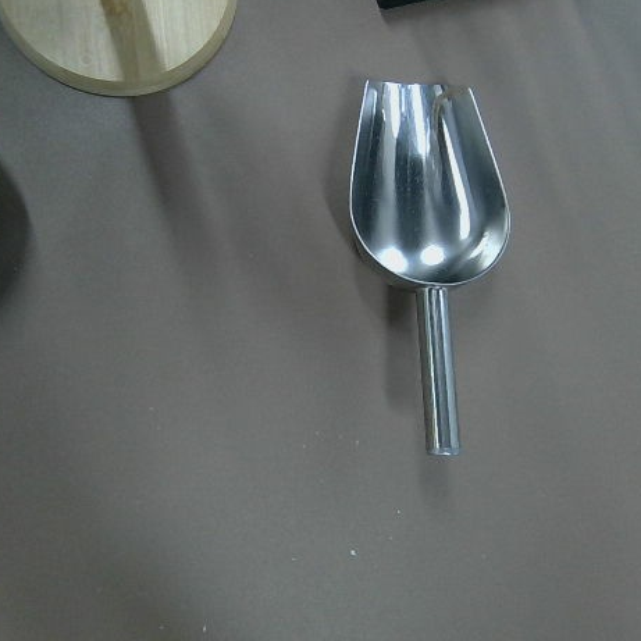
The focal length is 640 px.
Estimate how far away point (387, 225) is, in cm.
38.7
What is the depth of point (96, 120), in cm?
39.6
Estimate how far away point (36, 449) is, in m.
0.372
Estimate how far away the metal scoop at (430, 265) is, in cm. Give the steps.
Actual size ≈ 23.0 cm
Edges: (430, 85), (430, 452)
Size in pixels = 452 - 85 = 367 px
Distance = focal length × actual size / size in pixels = 640 × 23.0 / 367 = 40.1 cm
